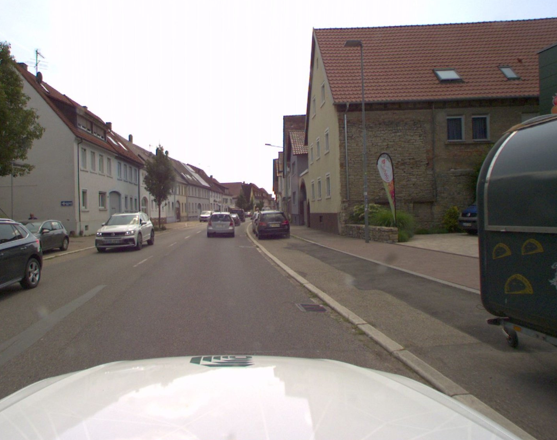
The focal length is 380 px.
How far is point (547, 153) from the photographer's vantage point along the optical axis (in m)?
3.36

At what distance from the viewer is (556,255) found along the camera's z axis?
3.25 m

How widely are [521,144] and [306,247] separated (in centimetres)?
1211

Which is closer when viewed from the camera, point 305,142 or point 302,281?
point 302,281

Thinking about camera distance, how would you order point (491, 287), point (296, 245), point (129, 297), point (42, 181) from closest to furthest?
point (491, 287) < point (129, 297) < point (296, 245) < point (42, 181)

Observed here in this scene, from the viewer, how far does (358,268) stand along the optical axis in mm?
9963

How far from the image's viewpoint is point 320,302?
6895 mm

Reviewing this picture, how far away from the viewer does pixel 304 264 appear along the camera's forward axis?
1095 cm

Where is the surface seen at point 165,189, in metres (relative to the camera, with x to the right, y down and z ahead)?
(-11.24, -2.91, 35.61)

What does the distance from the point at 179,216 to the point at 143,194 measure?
21.9 m

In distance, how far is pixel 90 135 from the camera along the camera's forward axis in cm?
2683

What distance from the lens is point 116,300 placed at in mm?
6322

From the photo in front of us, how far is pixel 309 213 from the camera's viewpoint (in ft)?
102

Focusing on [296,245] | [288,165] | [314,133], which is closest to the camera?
[296,245]

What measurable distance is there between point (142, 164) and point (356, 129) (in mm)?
25474

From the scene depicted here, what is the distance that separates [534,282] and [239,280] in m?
6.04

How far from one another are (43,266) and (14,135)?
217 inches

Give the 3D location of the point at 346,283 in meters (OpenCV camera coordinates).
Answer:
(1.33, 1.30, 8.28)

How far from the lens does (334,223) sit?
2208 centimetres

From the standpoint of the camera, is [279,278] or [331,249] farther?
[331,249]

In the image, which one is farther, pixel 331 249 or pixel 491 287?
pixel 331 249

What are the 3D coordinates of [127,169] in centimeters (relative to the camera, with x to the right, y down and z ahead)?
(-1489, -479, 3492)

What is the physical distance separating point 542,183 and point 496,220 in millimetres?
578
